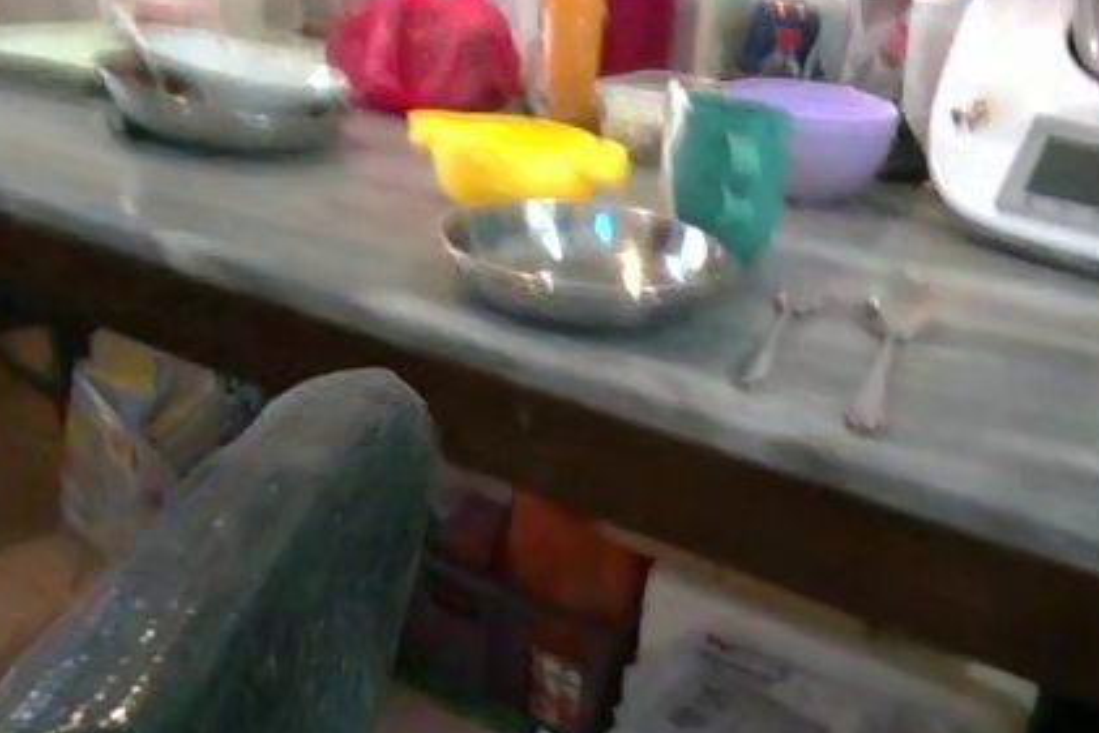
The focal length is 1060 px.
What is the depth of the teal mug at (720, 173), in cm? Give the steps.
Real span ≈ 7.4 cm
Endpoints: (666, 164), (787, 184)
Apparent span = √((787 − 666)² + (184 − 164)²) = 123 px
Distance from the camera = focal length × real span / apparent span = 1060 × 7.4 / 123 = 63.8 cm
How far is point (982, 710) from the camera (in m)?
0.96
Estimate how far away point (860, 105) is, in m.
0.87
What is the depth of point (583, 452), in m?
0.51
